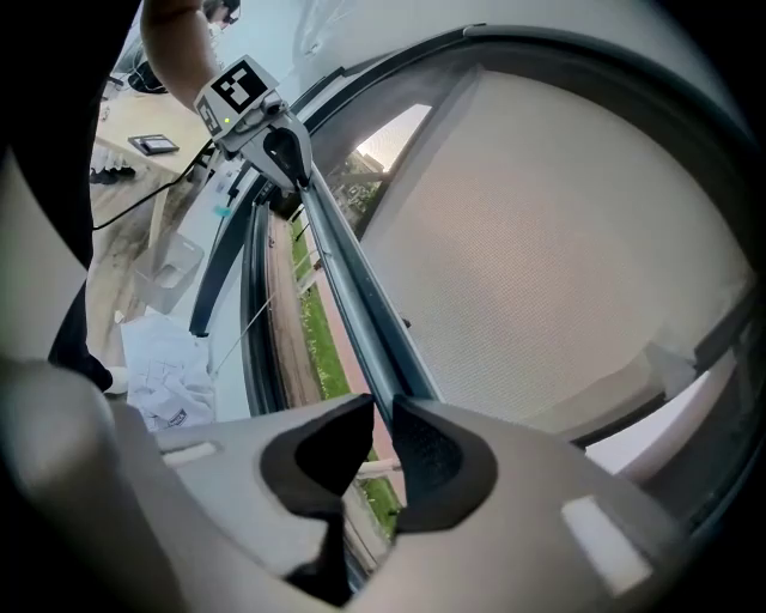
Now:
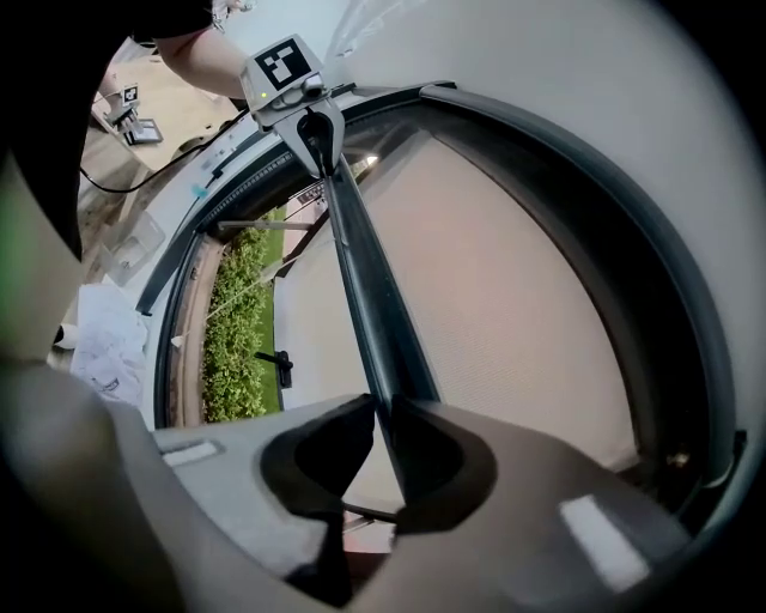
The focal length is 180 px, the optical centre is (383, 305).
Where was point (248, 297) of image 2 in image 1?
hidden
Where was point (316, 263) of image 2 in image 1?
[406, 208]
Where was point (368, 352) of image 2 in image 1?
on the gripper
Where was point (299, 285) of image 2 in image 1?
[388, 239]
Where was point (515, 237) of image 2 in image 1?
[610, 128]
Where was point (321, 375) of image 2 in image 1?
[463, 315]
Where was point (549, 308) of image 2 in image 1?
out of view
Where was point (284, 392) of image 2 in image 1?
hidden
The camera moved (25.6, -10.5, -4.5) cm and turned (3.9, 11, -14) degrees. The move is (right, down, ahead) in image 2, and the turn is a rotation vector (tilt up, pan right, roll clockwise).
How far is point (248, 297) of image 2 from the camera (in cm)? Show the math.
Same point in image 1: hidden, so can't triangulate
Estimated depth ≈ 394.2 cm
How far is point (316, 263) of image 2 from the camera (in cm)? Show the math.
Same point in image 1: (406, 208)
Lens distortion: too large to triangulate
Estimated depth ≈ 57.2 cm
